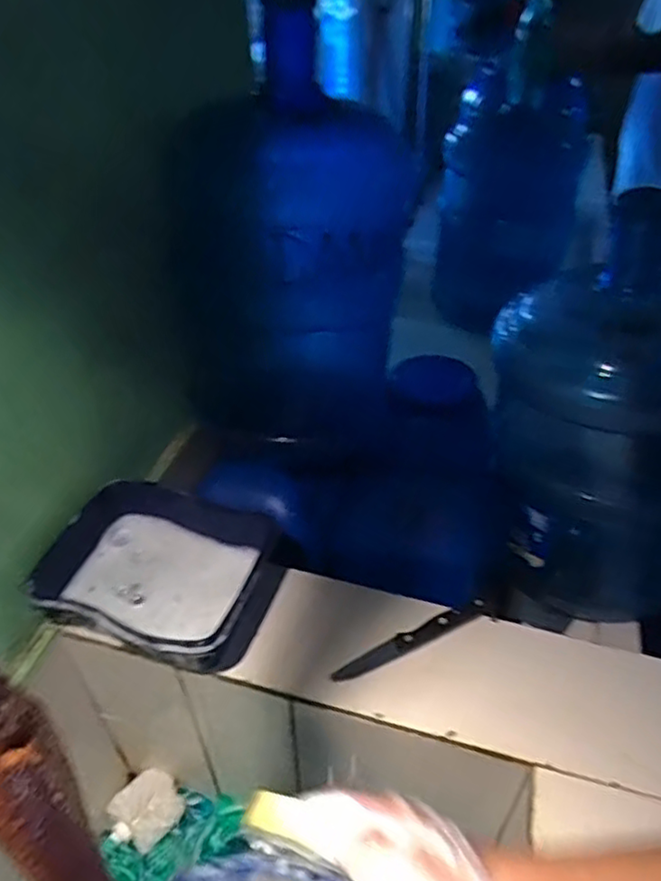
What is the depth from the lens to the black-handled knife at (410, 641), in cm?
62.6
